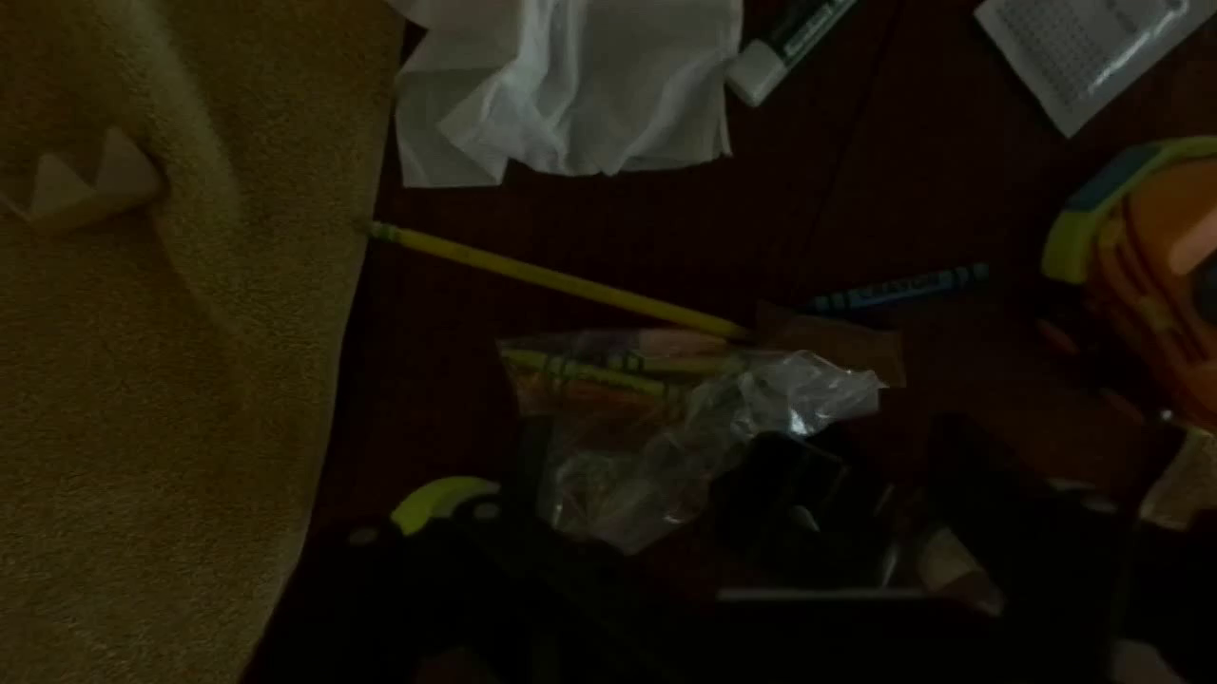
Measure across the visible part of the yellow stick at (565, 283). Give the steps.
Actual size ≈ 16.5 cm
Edges: (372, 228), (750, 336)
Size in pixels = sqrt((750 - 372)^2 + (336 - 228)^2) = 393 px
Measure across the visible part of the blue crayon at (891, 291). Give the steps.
Actual size ≈ 7.5 cm
Edges: (807, 309), (988, 272)
Size in pixels = sqrt((988 - 807)^2 + (309 - 272)^2) = 185 px
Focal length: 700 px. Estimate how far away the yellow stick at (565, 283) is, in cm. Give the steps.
Distance = focal length * actual size / size in pixels = 700 * 16.5 / 393 = 29.4 cm
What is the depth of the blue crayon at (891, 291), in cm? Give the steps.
Distance = focal length * actual size / size in pixels = 700 * 7.5 / 185 = 28.4 cm
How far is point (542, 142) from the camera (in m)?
0.266
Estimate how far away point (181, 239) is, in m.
0.272
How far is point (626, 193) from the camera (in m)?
0.289
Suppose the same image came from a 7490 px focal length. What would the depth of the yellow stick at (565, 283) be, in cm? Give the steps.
Distance = focal length * actual size / size in pixels = 7490 * 16.5 / 393 = 314.5 cm
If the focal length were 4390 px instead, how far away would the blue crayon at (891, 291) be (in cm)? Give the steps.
Distance = focal length * actual size / size in pixels = 4390 * 7.5 / 185 = 178.0 cm
